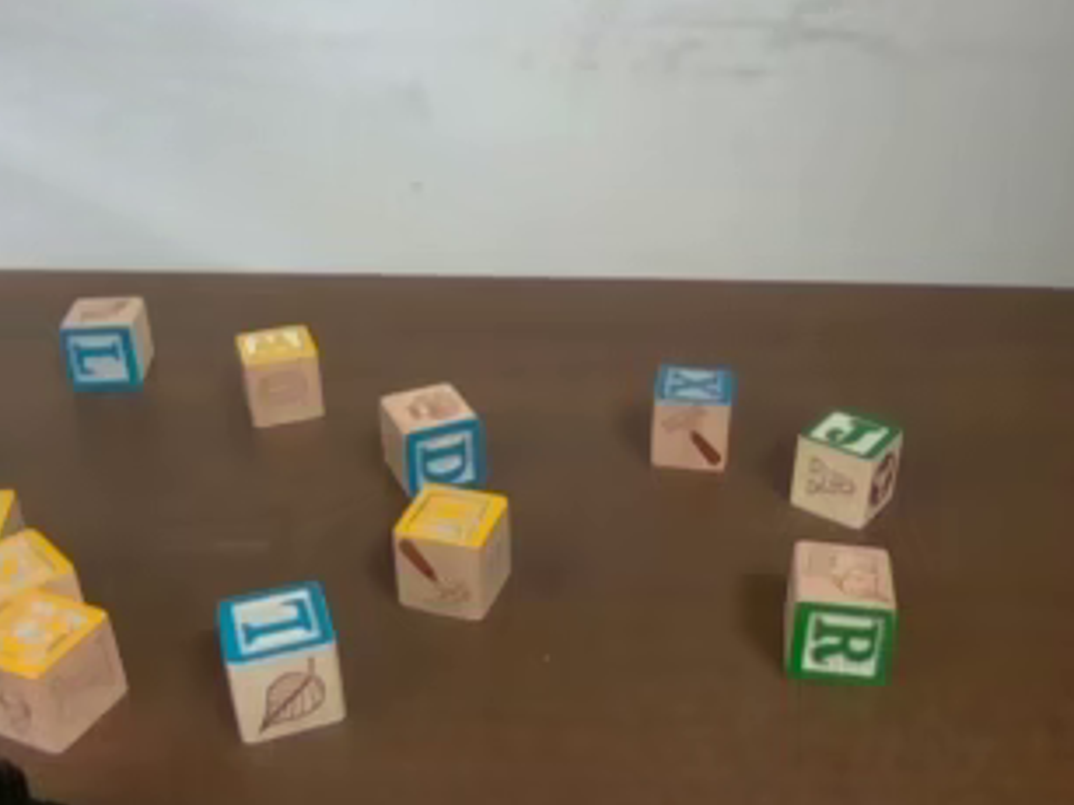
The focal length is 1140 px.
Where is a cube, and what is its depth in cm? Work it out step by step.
Position in the image: (274, 624)
Edge pixels: (268, 594), (296, 731)
Size in pixels = sqrt((296 - 268)**2 + (731 - 594)**2) = 140 px
Physical size ~ 4.0 cm
Distance from the camera = focal length * physical size / size in pixels = 1140 * 4.0 / 140 = 32.6 cm
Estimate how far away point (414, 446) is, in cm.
42.6
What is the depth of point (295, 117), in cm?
58.6
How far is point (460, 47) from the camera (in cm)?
56.9
